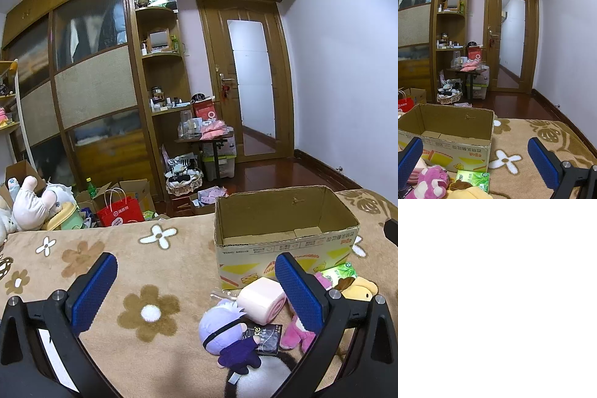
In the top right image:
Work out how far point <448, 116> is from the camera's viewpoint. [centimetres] around 35cm
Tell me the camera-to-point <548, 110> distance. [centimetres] around 170cm
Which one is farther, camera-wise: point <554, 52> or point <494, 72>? point <494, 72>
